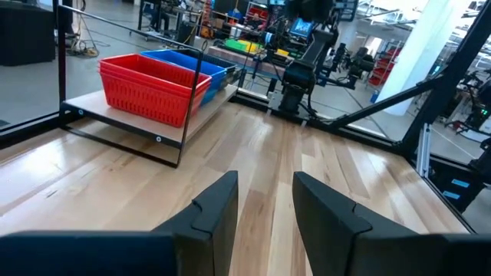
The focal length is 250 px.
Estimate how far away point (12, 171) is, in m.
0.296
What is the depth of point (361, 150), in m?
0.694
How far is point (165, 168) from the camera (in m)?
0.384
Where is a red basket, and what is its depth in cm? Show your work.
Location: (147, 84)
Endpoints: (100, 72), (189, 100)
Size in pixels = √((189 − 100)² + (100 − 72)²) = 93 px
Real size ≈ 14.7 cm
Distance = focal length × real size ÷ size in pixels = 250 × 14.7 ÷ 93 = 39.5 cm
